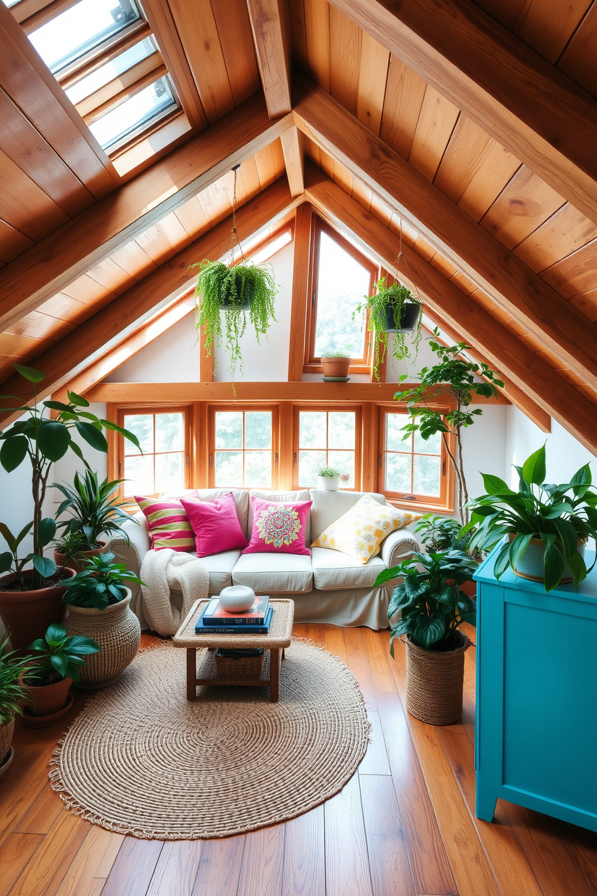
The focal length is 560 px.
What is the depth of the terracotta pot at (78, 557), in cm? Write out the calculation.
Edges: (54, 559), (106, 551)
True size ≈ 31.1 cm
Size in the image = √((106 − 54)² + (559 − 551)²) = 53 px
Depth = focal length × true size ÷ size in the image = 560 × 31.1 ÷ 53 = 328.6 cm
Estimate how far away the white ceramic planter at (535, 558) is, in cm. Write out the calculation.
Edges: (508, 539), (585, 546)
True size ≈ 27.2 cm
Size in the image = √((585 − 508)² + (546 − 539)²) = 77 px
Depth = focal length × true size ÷ size in the image = 560 × 27.2 ÷ 77 = 197.8 cm
